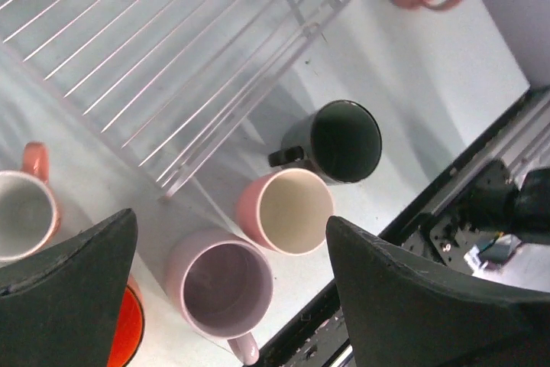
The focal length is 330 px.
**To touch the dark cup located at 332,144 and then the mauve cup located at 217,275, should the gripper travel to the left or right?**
left

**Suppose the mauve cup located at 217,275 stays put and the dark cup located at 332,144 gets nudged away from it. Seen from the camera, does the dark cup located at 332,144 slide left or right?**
right

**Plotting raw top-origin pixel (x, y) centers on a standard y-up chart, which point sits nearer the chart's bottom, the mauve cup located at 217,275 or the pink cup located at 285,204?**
the pink cup

